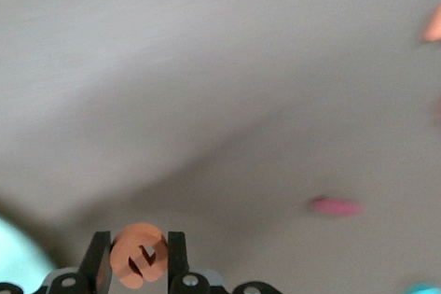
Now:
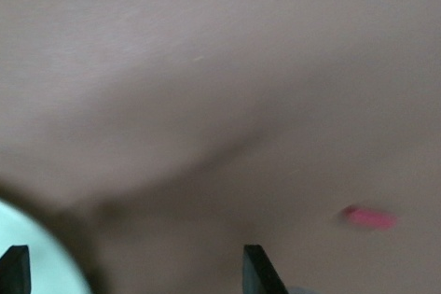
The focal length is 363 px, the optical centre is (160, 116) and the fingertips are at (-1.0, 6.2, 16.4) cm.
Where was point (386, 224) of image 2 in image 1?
[351, 212]
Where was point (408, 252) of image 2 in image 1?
[373, 237]
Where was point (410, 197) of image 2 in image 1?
[374, 185]
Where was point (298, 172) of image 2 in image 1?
[272, 166]
